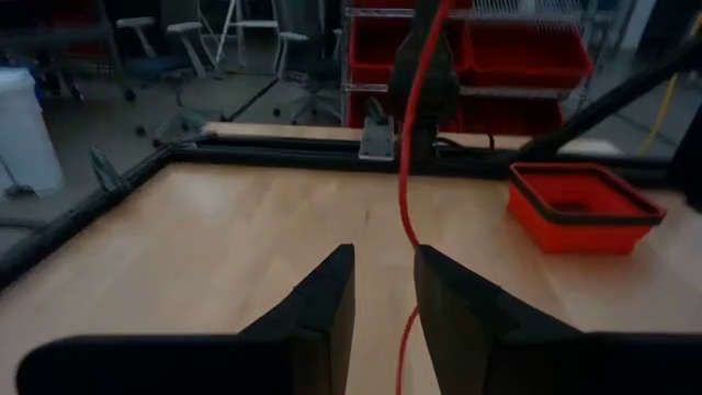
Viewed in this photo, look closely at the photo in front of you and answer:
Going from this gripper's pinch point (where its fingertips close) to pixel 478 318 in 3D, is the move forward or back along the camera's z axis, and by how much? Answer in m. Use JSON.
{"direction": "back", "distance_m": 0.044}

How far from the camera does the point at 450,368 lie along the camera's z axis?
0.080 m

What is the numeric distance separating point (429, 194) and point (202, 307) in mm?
297

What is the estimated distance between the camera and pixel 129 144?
2.553m

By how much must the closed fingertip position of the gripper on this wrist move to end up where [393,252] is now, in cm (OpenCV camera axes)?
(3.0, 3.3, 24.7)

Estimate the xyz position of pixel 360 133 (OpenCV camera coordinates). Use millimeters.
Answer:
(13, -122, 645)

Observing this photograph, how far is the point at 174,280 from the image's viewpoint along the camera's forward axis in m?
0.317

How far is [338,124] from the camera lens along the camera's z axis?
2.973 m

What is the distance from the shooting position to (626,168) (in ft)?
1.676

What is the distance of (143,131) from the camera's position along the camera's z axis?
275.9 cm

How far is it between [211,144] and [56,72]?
3774 millimetres

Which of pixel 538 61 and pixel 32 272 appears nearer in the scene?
pixel 32 272

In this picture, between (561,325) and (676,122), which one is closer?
(561,325)

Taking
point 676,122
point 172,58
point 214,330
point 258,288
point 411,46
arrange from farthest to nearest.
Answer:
point 676,122, point 172,58, point 411,46, point 258,288, point 214,330

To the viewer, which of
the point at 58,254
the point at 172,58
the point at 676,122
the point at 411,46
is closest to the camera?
the point at 58,254

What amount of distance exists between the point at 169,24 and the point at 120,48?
3.691 ft

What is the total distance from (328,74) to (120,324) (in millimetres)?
2764

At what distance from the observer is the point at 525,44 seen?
176.8cm

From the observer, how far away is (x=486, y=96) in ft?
6.197

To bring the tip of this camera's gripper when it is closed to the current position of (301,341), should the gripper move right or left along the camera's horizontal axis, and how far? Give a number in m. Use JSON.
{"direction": "left", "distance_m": 0.017}

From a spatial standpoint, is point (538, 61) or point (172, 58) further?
point (172, 58)

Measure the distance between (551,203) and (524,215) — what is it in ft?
0.224

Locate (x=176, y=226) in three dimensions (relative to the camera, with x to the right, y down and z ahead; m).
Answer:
(-0.196, 0.029, 0.390)

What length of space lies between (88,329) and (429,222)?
33.0cm

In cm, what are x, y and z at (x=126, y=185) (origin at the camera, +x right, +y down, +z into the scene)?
(-27.4, -1.8, 42.6)

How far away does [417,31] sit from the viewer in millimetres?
437

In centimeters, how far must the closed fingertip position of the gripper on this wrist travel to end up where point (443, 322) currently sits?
3.1
